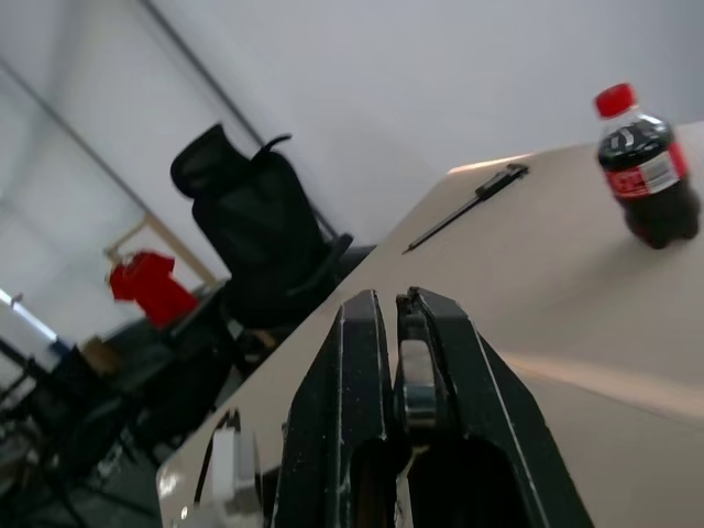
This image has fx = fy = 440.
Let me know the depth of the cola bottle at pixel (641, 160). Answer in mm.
Approximately 348 millimeters.
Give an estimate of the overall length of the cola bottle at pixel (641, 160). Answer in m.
Estimated 0.145 meters.
